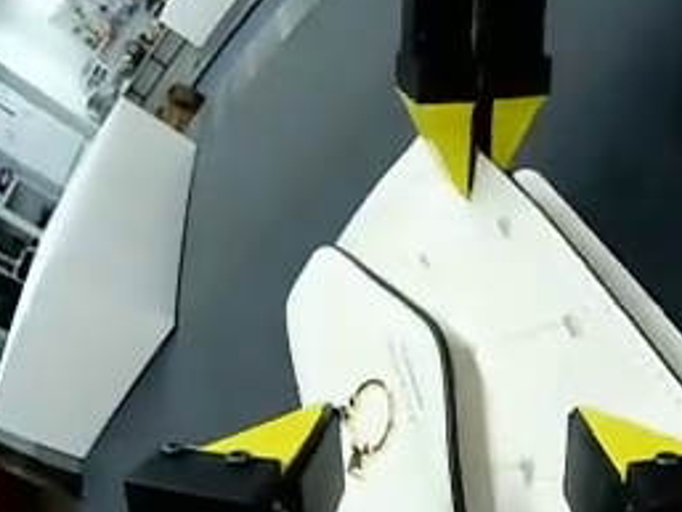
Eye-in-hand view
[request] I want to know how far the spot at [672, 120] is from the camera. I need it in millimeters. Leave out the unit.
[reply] 200
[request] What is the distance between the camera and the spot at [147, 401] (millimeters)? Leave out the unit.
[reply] 545
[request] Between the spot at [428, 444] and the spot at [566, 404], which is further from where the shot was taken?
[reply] spot at [428, 444]
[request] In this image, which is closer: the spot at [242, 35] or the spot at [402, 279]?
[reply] spot at [402, 279]
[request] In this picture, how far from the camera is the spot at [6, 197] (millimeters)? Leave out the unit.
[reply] 4120
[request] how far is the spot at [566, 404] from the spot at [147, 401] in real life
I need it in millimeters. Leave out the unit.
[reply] 500
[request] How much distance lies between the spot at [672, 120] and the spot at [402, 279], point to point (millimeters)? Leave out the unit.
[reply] 132
